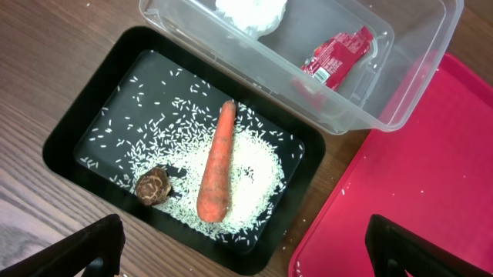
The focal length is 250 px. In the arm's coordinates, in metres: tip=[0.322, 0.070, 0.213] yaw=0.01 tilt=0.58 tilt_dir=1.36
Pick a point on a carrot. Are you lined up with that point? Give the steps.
Carrot: pixel (212, 200)
Spot straight below the gripper: (221, 187)
Error right in the picture ≈ -0.009 m
Error up in the picture ≈ -0.014 m
Picture right, in the arm's axes = (cos(yaw), sin(yaw)) = (cos(0.01), sin(0.01)) = (1.000, 0.010)
Picture up, in the arm's axes = (-sin(yaw), cos(yaw)) = (-0.010, 1.000)
Move = error right * picture right + error up * picture up = -0.009 * (1.000, 0.010) + (-0.014) * (-0.010, 1.000) = (-0.009, -0.014) m
Goal = tip + move = (0.322, 0.070) + (-0.009, -0.014) = (0.313, 0.056) m
Length of the move = sqrt((-0.009)^2 + (-0.014)^2) = 0.017 m
Lined up (within 0.02 m)? 0.017 < 0.02, so yes
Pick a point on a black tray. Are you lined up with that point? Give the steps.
Black tray: pixel (69, 145)
Spot straight below the gripper: (221, 187)
Error right in the picture ≈ -0.173 m
Error up in the picture ≈ 0.045 m
Picture right, in the arm's axes = (cos(yaw), sin(yaw)) = (cos(0.01), sin(0.01)) = (1.000, 0.010)
Picture up, in the arm's axes = (-sin(yaw), cos(yaw)) = (-0.010, 1.000)
Move = error right * picture right + error up * picture up = -0.173 * (1.000, 0.010) + 0.045 * (-0.010, 1.000) = (-0.173, 0.043) m
Goal = tip + move = (0.322, 0.070) + (-0.173, 0.043) = (0.149, 0.113) m
Length of the move = sqrt((-0.173)^2 + 0.043^2) = 0.178 m
Lined up (within 0.02 m)? 0.178 >= 0.02, so no
